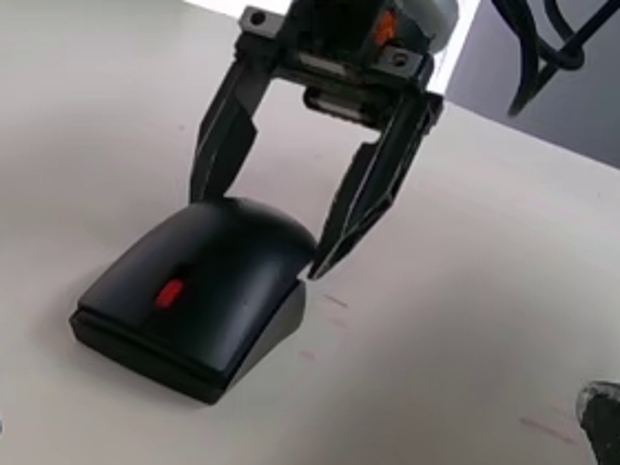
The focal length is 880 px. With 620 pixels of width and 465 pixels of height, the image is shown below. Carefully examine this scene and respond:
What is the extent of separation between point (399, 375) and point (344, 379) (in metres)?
0.026

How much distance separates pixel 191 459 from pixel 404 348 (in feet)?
0.418

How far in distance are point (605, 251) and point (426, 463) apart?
0.312m

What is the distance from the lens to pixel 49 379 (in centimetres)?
24.6

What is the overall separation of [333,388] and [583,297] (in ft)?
0.690

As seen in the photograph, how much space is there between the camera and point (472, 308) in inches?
15.80

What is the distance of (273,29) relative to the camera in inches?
13.73

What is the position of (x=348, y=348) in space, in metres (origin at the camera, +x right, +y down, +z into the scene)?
(0.014, 0.044, 0.326)

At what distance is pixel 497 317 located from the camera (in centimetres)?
39.9

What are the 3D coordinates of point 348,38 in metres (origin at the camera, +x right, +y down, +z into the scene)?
(0.014, -0.070, 0.336)

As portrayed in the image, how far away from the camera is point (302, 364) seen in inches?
11.99

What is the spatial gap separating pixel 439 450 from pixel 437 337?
0.276 ft

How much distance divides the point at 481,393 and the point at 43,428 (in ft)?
0.557

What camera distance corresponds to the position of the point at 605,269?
51.8 centimetres

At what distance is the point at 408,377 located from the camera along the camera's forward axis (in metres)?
0.321

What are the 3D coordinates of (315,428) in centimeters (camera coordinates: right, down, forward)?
(0.2, 6.2, 27.0)

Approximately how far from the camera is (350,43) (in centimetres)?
33.6

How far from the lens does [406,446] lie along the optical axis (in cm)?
27.8
